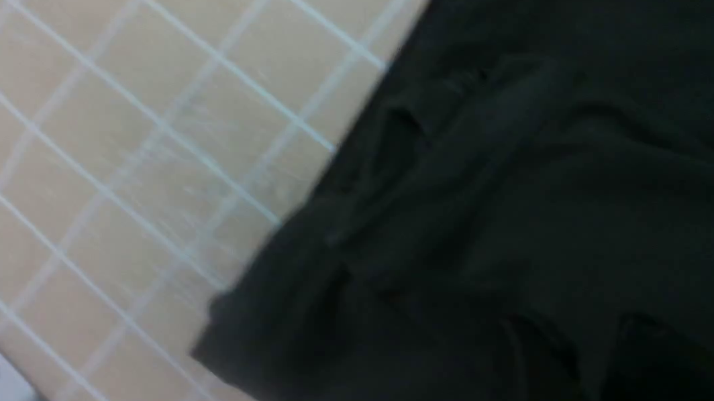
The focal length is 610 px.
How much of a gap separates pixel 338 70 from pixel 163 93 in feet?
0.282

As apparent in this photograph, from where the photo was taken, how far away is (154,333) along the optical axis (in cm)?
29.7

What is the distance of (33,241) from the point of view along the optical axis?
308mm

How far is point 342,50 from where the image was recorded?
0.272m

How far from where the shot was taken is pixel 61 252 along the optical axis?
305 mm

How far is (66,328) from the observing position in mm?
306

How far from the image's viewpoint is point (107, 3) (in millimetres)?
293

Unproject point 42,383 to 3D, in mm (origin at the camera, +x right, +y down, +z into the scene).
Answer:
(-160, 94, 309)

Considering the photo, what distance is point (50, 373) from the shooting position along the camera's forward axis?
0.309 m

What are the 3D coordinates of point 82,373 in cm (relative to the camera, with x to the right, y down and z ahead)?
(-13.8, 8.7, 30.5)

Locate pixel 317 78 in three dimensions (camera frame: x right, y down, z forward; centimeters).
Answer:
(-1.8, -5.5, 27.5)

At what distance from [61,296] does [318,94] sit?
166 millimetres

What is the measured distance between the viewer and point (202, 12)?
283 millimetres

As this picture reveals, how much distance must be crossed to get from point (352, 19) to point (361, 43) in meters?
0.011

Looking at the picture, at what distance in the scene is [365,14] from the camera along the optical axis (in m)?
0.269
